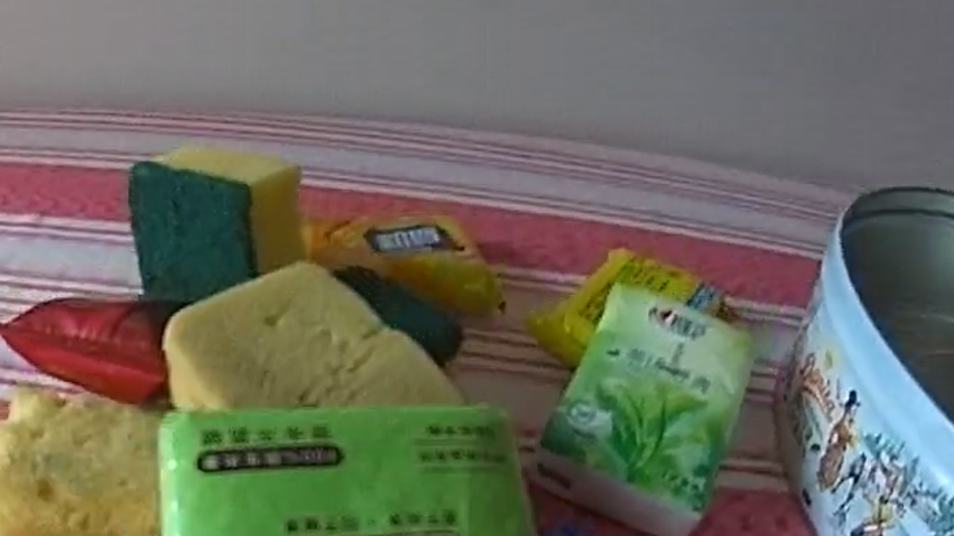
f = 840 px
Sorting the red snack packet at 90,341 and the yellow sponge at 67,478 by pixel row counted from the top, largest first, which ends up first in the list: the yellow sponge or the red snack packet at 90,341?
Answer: the yellow sponge
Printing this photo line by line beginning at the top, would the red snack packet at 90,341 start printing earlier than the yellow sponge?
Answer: yes
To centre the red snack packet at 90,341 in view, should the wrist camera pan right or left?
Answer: left
